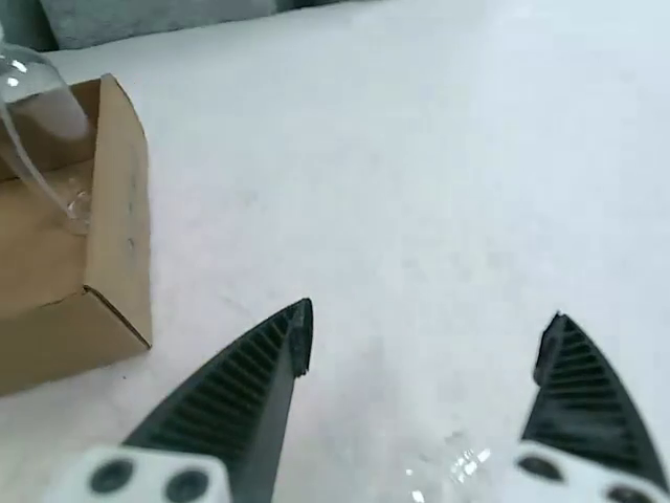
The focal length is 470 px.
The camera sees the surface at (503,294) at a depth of 8.5 inches.
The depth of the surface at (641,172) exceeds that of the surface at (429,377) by 2.4 inches.
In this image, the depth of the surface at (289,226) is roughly 10.1 inches.
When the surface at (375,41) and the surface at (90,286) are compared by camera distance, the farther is the surface at (375,41).
